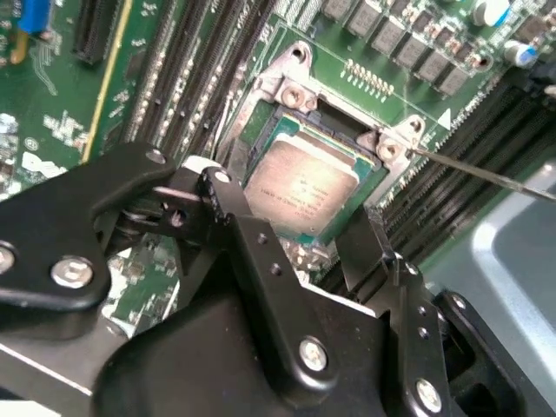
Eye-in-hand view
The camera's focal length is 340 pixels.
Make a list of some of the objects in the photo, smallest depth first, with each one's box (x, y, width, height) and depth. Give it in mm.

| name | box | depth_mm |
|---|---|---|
| thin metal rod | [413, 148, 143, 54] | 100 |
| black memory slot | [72, 0, 46, 65] | 114 |
| black memory slot | [187, 0, 90, 155] | 119 |
| black memory slot | [162, 0, 81, 156] | 119 |
| cylindrical capacitor | [505, 40, 33, 28] | 120 |
| black memory slot | [120, 0, 57, 142] | 123 |
| black memory slot | [137, 2, 73, 140] | 124 |
| green motherboard | [0, 0, 556, 334] | 132 |
| grey metal panel | [425, 160, 131, 251] | 154 |

